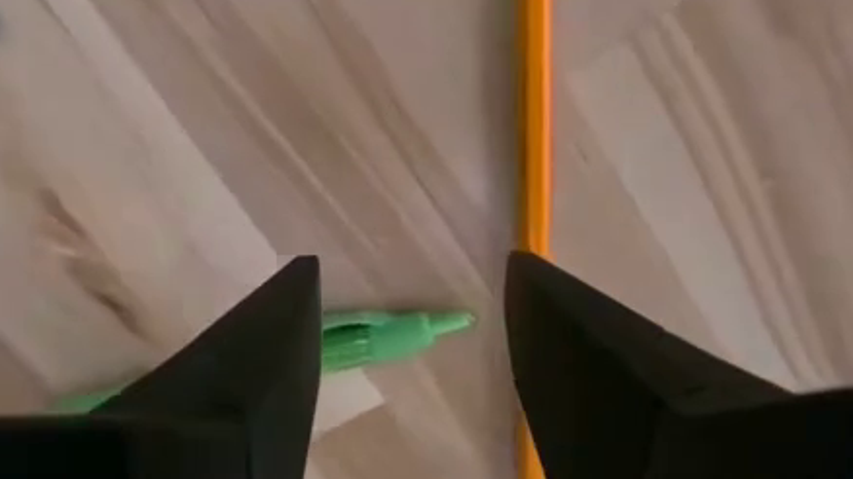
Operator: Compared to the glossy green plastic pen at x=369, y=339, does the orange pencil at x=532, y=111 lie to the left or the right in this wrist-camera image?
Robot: right
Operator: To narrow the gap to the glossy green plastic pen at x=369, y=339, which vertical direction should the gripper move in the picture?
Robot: down
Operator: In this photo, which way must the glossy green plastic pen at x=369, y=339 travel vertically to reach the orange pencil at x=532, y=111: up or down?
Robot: up
